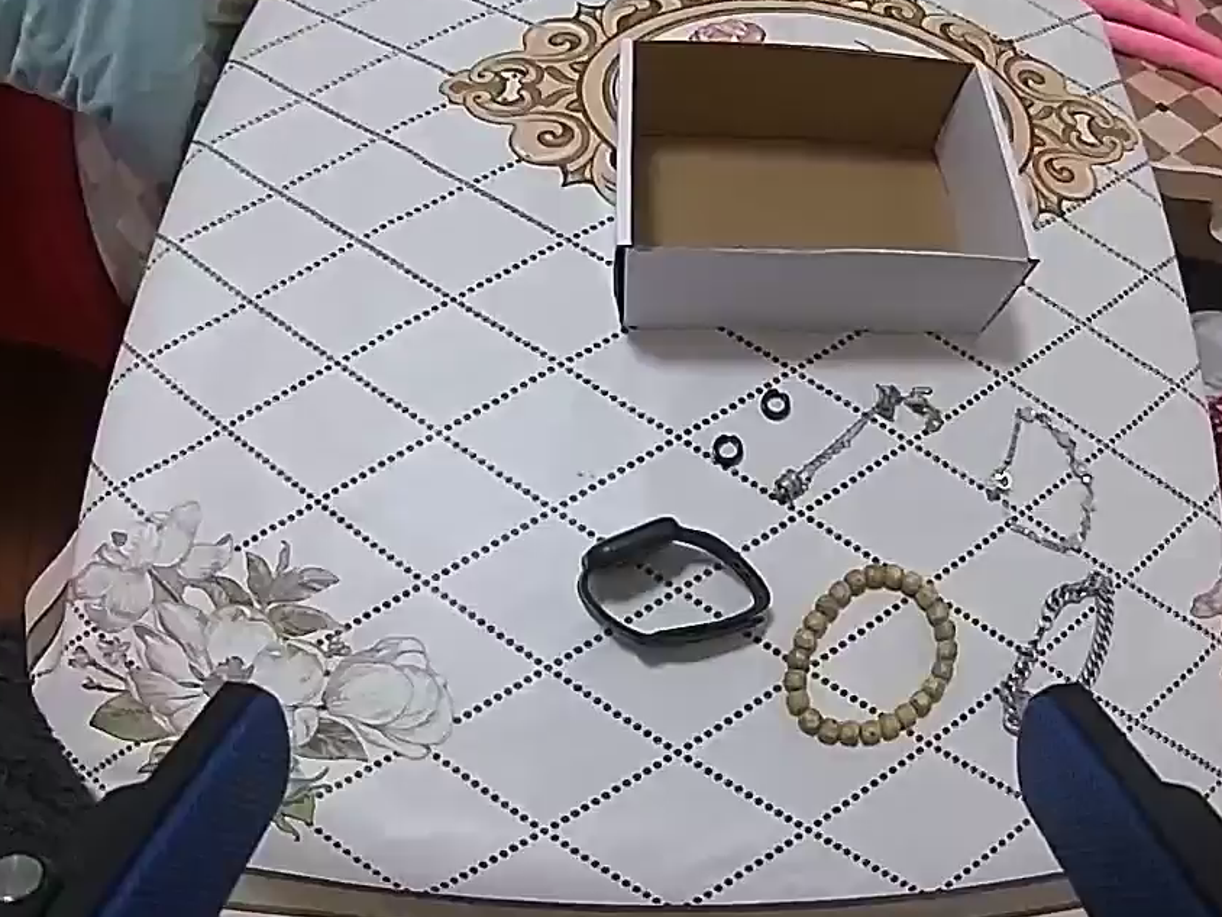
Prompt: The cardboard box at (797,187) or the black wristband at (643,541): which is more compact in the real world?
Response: the black wristband

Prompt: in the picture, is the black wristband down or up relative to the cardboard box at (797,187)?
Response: down

